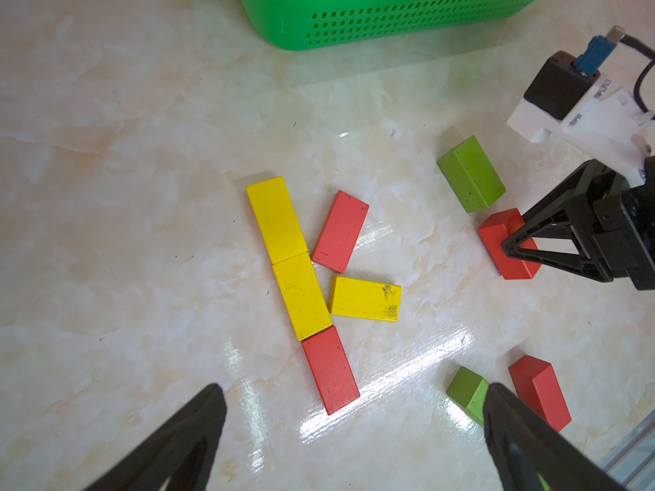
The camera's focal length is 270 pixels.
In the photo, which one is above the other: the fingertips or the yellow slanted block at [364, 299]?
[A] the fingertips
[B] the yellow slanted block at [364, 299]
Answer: [B] the yellow slanted block at [364, 299]
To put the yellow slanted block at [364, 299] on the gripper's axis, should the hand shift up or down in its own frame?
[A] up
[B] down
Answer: [B] down
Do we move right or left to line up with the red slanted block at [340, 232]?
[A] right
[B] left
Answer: [B] left
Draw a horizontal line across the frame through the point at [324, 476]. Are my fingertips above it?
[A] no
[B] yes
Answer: [B] yes
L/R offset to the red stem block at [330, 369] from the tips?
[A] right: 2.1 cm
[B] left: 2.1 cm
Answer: [B] left: 2.1 cm
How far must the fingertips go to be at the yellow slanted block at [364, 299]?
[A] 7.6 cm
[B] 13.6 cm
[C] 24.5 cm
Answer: [B] 13.6 cm
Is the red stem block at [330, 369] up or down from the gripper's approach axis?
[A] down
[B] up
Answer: [A] down
